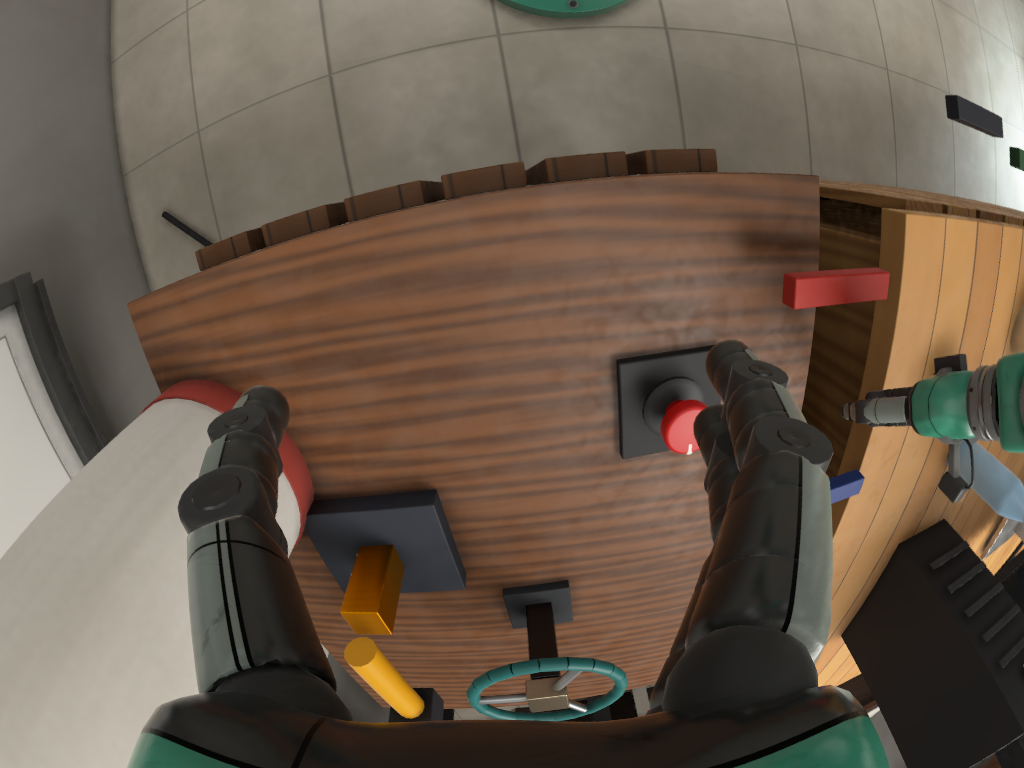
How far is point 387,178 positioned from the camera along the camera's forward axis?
39.35 inches

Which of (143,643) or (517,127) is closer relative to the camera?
(143,643)

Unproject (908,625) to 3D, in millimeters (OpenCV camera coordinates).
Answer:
(735, 447, 461)

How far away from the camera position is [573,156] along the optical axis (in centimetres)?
36.7

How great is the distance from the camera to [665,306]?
0.373 metres

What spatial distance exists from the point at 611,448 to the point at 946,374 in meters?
0.340

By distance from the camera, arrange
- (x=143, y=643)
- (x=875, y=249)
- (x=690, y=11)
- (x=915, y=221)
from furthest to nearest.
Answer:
(x=690, y=11) > (x=875, y=249) > (x=915, y=221) > (x=143, y=643)

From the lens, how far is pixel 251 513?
72mm

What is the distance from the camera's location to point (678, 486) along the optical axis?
469 mm

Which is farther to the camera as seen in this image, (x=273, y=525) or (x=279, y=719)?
(x=273, y=525)

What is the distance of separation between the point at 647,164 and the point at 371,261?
27.7 centimetres

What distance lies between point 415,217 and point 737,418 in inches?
12.34

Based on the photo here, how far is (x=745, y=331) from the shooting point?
15.19 inches

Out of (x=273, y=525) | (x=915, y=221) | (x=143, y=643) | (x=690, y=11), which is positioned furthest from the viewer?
(x=690, y=11)

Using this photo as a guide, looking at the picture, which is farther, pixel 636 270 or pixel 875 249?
pixel 875 249

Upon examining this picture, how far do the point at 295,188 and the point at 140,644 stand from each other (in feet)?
3.730

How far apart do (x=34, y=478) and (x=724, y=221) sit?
4.115ft

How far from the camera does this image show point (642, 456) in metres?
0.447

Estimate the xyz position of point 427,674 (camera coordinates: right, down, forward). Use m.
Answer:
(-0.156, 0.537, 0.661)

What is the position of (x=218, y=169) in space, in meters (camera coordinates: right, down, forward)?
(-0.852, -0.622, 0.937)

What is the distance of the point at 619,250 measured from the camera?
1.149ft

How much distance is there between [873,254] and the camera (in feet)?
1.306

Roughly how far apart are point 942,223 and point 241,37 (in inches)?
61.54
